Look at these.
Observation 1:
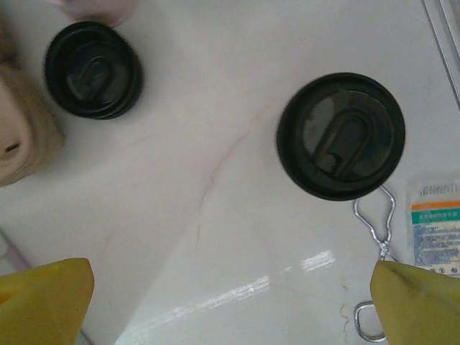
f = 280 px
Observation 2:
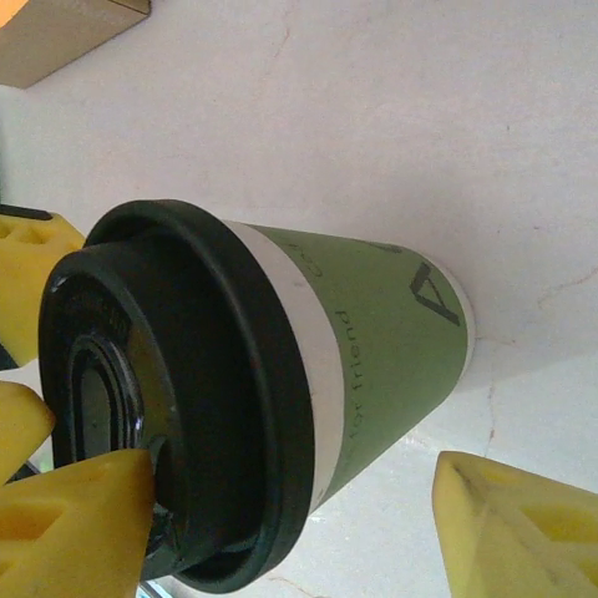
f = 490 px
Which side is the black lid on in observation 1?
right

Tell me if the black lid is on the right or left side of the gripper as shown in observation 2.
left

